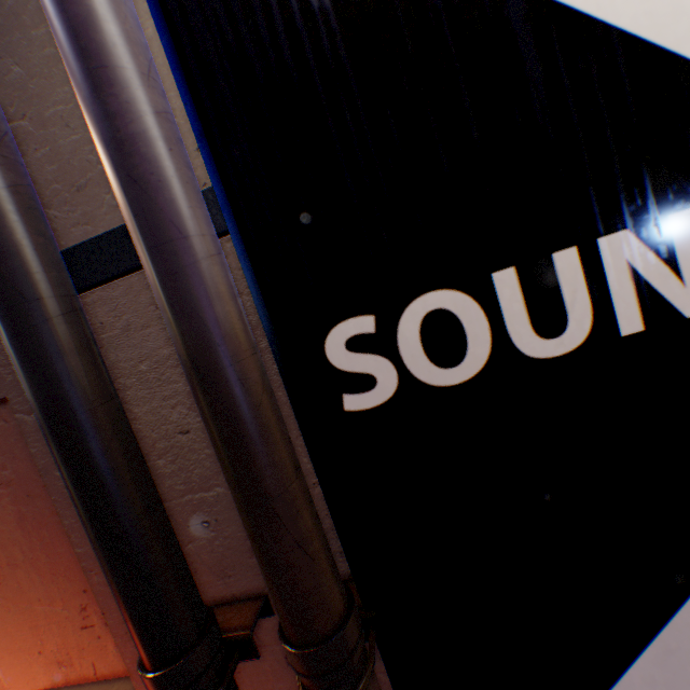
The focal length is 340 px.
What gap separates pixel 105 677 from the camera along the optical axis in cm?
194

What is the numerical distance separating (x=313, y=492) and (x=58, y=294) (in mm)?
1029

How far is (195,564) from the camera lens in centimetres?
141

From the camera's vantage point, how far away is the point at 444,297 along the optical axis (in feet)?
3.06

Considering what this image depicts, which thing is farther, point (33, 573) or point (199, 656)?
point (33, 573)

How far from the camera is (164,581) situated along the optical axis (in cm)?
104

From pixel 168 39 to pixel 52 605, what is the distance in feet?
8.97

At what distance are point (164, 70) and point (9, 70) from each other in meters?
0.59

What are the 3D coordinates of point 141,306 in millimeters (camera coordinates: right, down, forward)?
(-747, -141, 1269)

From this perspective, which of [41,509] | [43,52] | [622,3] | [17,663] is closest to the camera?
[622,3]

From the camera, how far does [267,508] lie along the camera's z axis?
0.91m

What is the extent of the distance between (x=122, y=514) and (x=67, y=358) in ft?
1.56

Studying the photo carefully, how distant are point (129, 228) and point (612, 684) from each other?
6.18 ft

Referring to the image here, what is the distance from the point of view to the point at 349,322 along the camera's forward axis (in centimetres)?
98

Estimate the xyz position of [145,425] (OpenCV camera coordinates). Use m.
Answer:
(-0.78, 0.31, 1.34)

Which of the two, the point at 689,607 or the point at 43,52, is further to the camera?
the point at 43,52

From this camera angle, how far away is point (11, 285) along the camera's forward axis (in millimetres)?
920

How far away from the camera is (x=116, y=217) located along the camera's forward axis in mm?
1229

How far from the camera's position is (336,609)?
0.98 meters

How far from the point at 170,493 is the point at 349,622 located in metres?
0.83

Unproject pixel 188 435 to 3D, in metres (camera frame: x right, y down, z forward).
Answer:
(-0.60, 0.34, 1.32)

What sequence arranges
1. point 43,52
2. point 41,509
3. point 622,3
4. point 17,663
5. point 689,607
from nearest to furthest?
point 622,3 → point 689,607 → point 43,52 → point 41,509 → point 17,663

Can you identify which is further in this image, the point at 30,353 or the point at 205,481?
the point at 205,481
